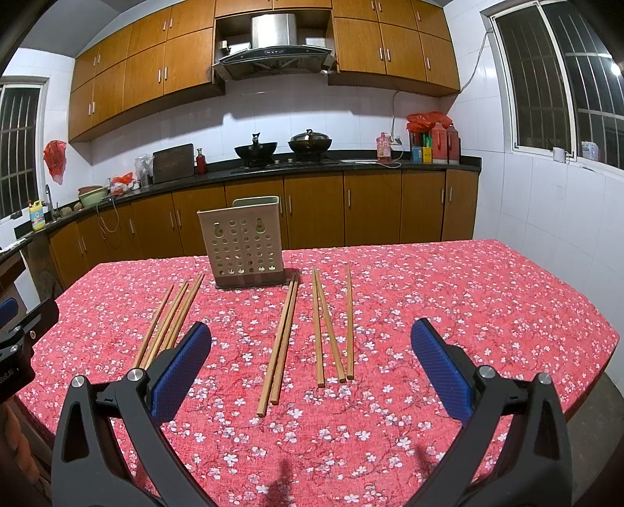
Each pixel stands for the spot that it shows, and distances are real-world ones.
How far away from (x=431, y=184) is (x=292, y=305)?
161.0 cm

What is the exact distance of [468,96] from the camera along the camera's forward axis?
4.567ft

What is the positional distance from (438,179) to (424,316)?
62.34 inches

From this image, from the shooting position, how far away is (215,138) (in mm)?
1789

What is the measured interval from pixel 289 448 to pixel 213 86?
204.0 centimetres

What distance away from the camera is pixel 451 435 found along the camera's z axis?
142 millimetres

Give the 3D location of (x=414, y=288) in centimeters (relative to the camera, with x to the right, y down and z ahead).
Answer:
(17.7, 6.0, 38.3)

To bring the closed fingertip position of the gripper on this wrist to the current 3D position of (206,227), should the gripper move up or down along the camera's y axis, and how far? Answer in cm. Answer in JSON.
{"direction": "up", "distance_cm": 7.9}

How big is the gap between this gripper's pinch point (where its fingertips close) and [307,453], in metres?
0.134

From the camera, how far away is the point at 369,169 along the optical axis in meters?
1.478

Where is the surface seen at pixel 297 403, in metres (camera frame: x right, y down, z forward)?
(-0.014, 0.147, 0.202)

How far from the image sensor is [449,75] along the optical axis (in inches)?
54.93

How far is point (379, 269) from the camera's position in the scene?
45.7 cm

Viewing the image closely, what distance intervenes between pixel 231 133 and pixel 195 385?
2.037 meters

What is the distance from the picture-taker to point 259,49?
46.18 inches

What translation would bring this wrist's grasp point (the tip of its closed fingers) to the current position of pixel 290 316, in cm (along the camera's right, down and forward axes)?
(-3.0, 5.2, 19.8)

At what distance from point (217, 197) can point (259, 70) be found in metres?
1.102

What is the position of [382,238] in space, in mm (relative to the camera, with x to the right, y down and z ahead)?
(507, -107, 1683)

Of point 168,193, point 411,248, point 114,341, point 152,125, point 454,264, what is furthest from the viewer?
point 152,125

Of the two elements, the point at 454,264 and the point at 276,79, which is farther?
the point at 276,79

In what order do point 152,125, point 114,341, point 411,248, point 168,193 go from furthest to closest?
point 152,125, point 168,193, point 411,248, point 114,341

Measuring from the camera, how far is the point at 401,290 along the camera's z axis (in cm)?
38.0

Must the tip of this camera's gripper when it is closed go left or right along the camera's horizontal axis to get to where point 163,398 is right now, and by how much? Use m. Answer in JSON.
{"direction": "left", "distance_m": 0.053}

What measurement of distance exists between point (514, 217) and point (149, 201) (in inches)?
101.77

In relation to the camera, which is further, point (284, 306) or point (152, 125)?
point (152, 125)

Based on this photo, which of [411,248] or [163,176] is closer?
[411,248]

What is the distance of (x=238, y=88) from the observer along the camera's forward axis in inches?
64.77
